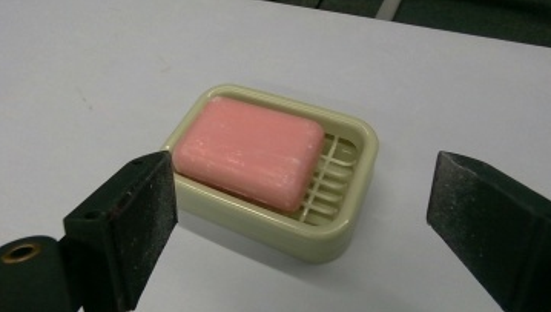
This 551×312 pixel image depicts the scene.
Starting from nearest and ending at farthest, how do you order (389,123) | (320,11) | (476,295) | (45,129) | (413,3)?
1. (476,295)
2. (389,123)
3. (45,129)
4. (320,11)
5. (413,3)

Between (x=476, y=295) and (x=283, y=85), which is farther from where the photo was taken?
(x=283, y=85)

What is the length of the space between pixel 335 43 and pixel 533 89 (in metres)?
0.157

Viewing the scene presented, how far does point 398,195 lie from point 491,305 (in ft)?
0.241

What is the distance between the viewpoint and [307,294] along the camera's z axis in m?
0.181

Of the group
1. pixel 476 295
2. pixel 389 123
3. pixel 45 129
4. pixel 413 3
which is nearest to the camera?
pixel 476 295

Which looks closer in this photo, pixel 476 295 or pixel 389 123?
pixel 476 295

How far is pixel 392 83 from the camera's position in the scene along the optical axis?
26.5 centimetres

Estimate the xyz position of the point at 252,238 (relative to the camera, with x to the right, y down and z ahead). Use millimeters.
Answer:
(-14, 49, 198)

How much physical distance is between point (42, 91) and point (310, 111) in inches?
9.63

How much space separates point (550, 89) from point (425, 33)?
4.14 inches

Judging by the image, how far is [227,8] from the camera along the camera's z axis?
0.343m

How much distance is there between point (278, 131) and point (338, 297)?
96 millimetres

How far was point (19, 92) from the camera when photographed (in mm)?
295

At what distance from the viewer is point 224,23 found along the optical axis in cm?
32.8

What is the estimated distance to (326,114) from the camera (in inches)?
8.30

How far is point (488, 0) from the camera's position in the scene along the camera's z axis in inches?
58.83

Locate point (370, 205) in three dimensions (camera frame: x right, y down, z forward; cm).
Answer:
(5.9, 3.1, 20.7)

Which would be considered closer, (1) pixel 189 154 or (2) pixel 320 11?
(1) pixel 189 154

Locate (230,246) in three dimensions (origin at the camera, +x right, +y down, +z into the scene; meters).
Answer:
(-0.027, 0.054, 0.199)

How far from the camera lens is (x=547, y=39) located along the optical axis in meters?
1.323

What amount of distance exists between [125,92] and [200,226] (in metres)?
0.148

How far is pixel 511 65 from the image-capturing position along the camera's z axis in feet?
0.875
